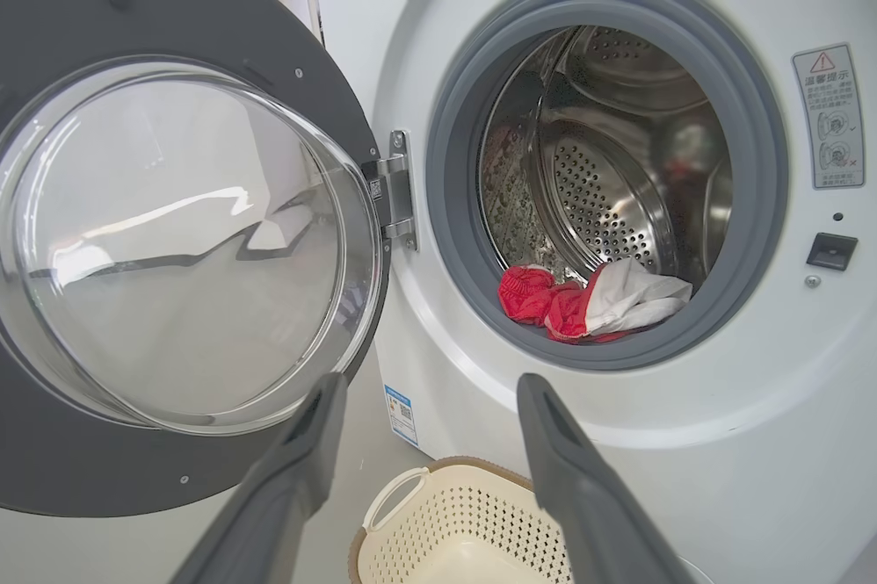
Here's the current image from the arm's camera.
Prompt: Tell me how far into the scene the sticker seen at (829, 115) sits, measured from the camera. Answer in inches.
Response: It's 9.4 inches away.

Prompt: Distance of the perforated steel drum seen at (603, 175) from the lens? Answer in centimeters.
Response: 69.7 centimeters, roughly.

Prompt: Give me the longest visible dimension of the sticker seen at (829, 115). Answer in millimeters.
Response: It's about 82 millimeters long.

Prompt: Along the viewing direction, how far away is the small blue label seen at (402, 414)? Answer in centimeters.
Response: Close to 72.7 centimeters.

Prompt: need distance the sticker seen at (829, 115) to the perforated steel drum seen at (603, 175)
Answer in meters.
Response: Around 0.477 meters, point to point.

